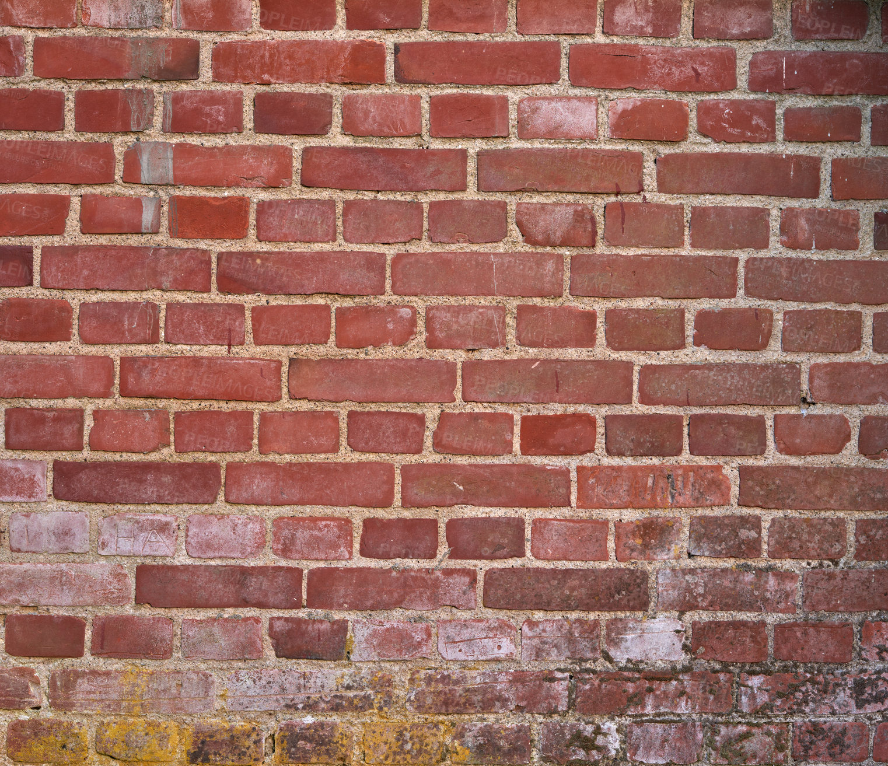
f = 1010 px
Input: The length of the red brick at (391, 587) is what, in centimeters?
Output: 22 centimeters
